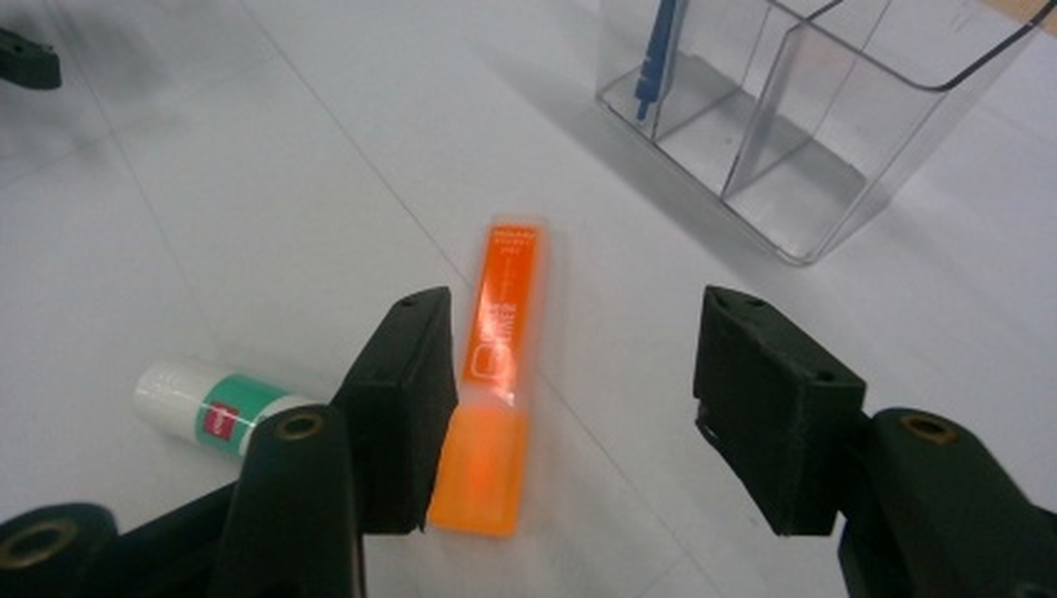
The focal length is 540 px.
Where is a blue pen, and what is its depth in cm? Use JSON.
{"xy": [654, 75], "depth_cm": 21.4}
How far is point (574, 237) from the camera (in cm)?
22.1
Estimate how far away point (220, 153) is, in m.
0.26
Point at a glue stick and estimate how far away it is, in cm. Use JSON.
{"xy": [200, 402], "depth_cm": 17.0}
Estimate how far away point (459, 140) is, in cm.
25.0
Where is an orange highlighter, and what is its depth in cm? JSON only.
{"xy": [474, 504], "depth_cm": 15.8}
